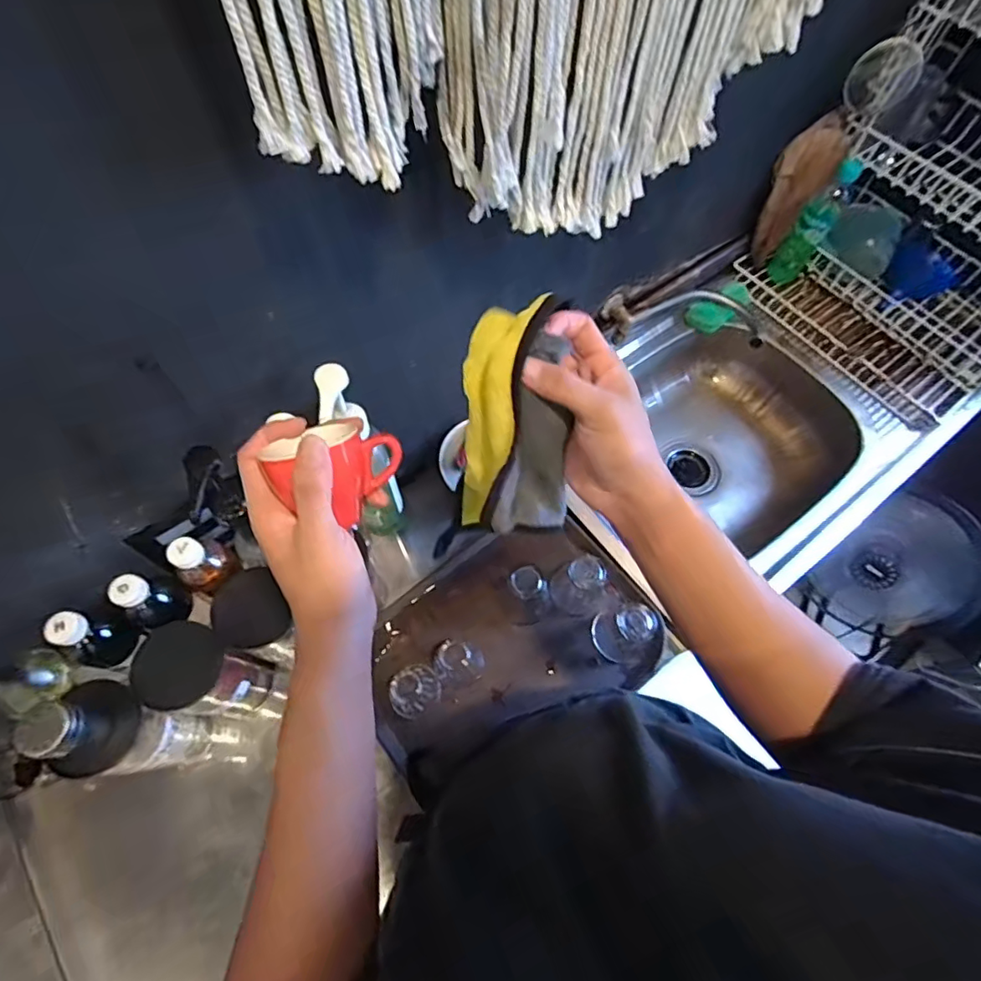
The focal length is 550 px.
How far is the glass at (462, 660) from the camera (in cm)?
72.9
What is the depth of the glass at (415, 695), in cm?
71.4
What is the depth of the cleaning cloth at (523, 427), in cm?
40.2
